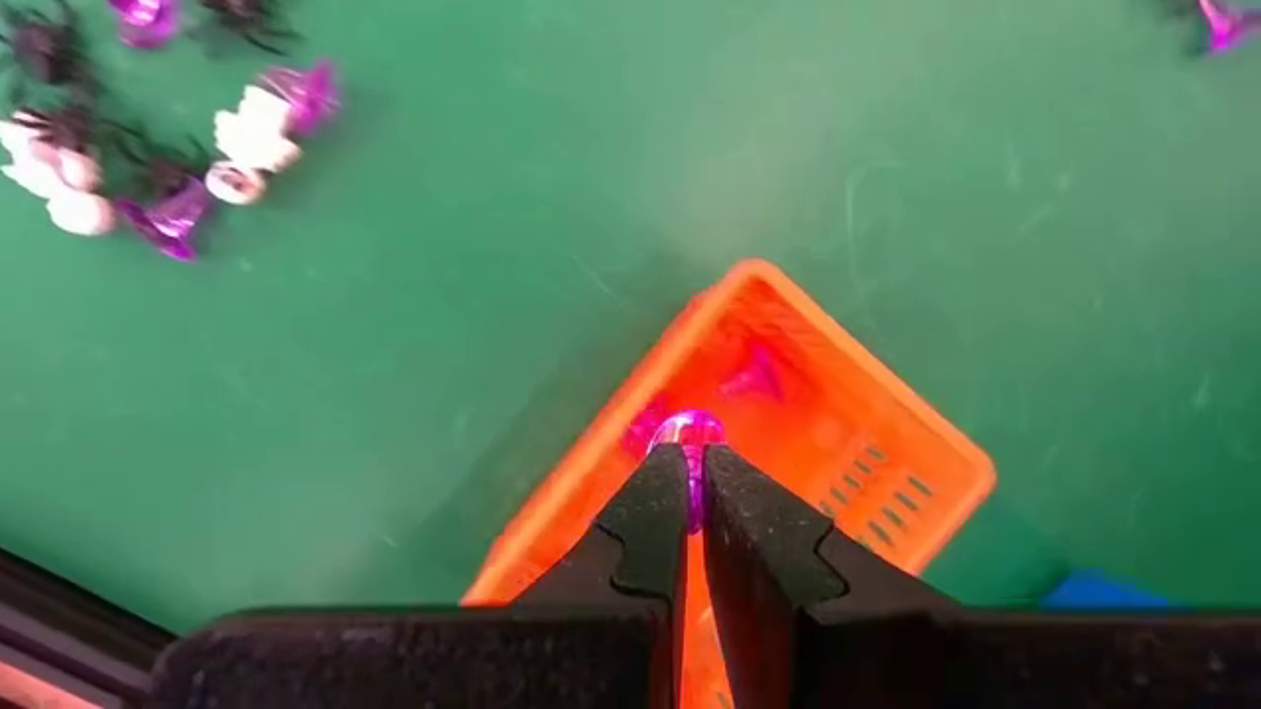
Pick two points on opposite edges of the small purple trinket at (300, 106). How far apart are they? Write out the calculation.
Real span ~ 1.9 cm
Opposite edges: (295, 70), (305, 132)
Span in pixels = sqrt((305 - 295)**2 + (132 - 70)**2) = 63 px
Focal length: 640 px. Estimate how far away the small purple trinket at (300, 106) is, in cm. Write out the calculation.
Distance = focal length * real span / span in pixels = 640 * 1.9 / 63 = 19.3 cm
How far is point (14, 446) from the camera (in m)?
0.211
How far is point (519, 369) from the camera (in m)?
0.231
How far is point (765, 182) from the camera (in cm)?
22.8
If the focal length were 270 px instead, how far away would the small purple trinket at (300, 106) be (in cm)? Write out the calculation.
Distance = focal length * real span / span in pixels = 270 * 1.9 / 63 = 8.1 cm
